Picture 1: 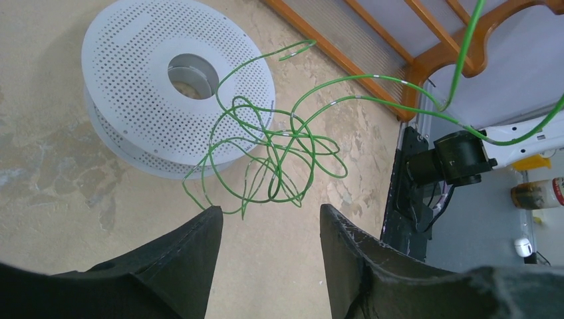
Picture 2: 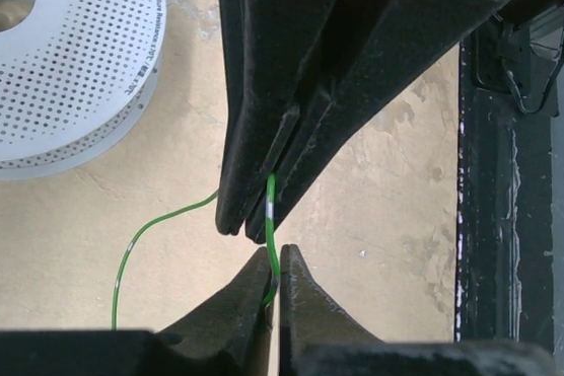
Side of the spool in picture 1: left.
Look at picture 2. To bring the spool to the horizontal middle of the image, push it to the right.
